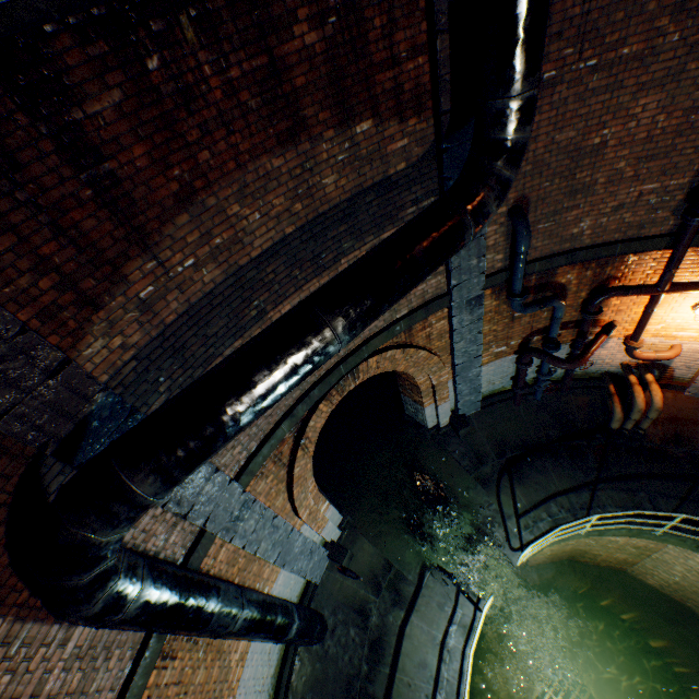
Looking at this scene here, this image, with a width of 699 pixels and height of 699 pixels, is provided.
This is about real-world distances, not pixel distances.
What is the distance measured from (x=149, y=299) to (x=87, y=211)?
0.89 metres

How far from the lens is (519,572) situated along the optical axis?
12398mm

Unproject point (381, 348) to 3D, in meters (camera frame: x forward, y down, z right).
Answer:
(6.60, -0.01, 0.61)

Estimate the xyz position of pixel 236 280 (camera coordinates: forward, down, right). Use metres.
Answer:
(4.13, -0.82, -1.34)

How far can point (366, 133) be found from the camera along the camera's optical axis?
4.21 metres

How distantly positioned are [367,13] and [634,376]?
904 cm

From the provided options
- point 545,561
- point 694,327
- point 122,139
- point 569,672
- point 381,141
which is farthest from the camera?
point 569,672

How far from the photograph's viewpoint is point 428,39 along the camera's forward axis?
3.86 m

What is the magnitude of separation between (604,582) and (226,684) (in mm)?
13572

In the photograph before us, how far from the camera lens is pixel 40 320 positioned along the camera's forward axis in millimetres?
2818

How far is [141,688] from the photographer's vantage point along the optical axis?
3912 mm

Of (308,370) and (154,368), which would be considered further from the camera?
(154,368)

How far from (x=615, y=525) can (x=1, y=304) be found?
10345 mm

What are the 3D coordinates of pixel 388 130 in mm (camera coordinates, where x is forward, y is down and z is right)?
(4297, -2692, 477)

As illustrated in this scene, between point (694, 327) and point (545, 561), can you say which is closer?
point (694, 327)

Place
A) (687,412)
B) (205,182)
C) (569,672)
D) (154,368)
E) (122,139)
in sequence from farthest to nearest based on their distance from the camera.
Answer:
1. (569,672)
2. (687,412)
3. (154,368)
4. (205,182)
5. (122,139)

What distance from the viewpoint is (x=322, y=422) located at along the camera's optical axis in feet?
21.6

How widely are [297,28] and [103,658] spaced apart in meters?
6.57

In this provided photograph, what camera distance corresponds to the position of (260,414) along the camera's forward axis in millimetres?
3133

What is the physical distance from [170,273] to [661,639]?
757 inches

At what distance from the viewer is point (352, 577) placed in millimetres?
7914

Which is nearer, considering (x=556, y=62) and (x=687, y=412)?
(x=556, y=62)

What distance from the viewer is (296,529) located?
661cm
